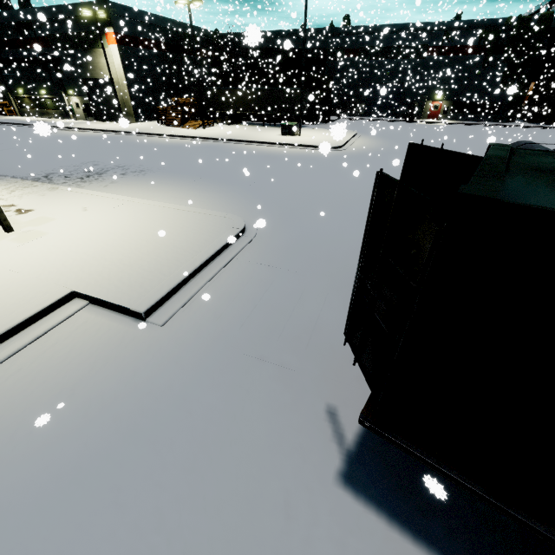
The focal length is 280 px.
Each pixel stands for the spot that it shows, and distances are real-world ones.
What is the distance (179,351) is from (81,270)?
389 centimetres

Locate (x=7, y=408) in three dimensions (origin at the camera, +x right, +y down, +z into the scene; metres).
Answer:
(-4.10, 1.99, 4.21)

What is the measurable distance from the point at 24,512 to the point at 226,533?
92.7 inches

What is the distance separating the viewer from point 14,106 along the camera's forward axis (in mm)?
40000

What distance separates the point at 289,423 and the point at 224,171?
15061 mm

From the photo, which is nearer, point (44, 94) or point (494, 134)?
point (494, 134)

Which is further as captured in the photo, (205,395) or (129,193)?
(129,193)

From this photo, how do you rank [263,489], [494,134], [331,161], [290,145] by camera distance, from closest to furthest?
[263,489]
[331,161]
[290,145]
[494,134]

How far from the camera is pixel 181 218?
9.64 metres

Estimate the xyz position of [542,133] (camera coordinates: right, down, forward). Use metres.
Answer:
(30.34, -16.54, 31.78)

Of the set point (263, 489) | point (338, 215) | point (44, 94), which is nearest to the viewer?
point (263, 489)

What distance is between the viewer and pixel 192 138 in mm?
25656

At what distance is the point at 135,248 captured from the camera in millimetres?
7863

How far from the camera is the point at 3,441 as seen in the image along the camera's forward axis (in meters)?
3.83

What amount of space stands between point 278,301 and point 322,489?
12.0ft

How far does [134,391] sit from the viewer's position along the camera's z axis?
4.46m

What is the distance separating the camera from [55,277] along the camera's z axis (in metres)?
6.62

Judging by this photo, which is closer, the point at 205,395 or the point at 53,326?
the point at 205,395

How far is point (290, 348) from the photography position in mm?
5246

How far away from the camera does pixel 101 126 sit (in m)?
31.2

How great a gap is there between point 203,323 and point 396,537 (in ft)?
14.4

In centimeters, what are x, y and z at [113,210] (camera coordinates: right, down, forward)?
(-607, -248, 1025)

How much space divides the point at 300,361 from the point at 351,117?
157 ft
